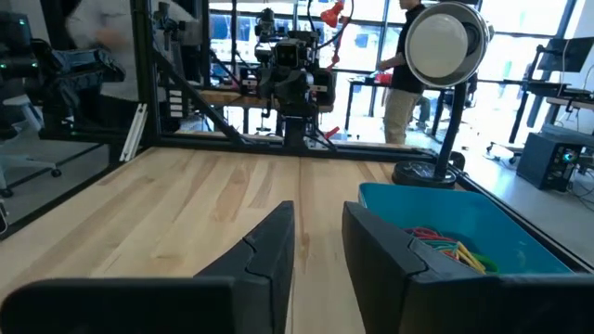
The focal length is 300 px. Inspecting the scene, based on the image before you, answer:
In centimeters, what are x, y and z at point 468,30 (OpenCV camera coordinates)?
(25.7, -20.1, 44.5)

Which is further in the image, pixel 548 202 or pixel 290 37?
pixel 548 202

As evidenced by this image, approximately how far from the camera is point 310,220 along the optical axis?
0.477 meters

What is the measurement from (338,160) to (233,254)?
70.8 centimetres

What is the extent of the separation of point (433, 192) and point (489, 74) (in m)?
4.569

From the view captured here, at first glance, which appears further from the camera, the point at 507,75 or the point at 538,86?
the point at 507,75

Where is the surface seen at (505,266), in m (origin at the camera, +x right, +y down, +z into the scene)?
(0.259, 0.125, 0.369)

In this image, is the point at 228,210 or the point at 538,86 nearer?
the point at 228,210

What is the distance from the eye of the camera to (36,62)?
0.686 m

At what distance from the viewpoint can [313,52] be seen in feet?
2.038

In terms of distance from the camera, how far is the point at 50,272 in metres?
0.329

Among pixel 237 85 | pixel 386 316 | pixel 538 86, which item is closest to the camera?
pixel 386 316

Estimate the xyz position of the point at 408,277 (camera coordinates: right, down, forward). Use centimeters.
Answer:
(2.3, 2.3, 6.1)

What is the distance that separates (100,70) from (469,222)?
95.8 centimetres

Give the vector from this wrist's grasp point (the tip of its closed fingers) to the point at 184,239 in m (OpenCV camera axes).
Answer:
(-0.158, 0.081, 0.294)

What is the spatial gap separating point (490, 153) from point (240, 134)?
3.863 metres

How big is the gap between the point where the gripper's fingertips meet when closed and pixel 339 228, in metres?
0.362

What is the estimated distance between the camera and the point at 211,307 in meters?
0.034

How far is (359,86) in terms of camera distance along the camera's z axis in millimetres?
4154

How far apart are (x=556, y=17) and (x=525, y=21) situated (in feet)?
1.078

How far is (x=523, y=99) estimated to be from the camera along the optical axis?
344.4 cm

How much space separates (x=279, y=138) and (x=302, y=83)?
273 mm

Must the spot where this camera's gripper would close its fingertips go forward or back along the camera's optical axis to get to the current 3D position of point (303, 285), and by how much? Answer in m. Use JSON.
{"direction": "forward", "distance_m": 0.230}

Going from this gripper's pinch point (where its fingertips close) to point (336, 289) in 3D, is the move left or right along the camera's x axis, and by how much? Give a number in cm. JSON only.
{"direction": "right", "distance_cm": 3.6}

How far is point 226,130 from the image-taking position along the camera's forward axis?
2.479ft

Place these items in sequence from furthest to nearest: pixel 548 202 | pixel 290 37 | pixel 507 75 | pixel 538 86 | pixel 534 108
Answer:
pixel 507 75 > pixel 534 108 > pixel 538 86 > pixel 548 202 > pixel 290 37

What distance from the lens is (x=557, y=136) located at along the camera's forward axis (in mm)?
3007
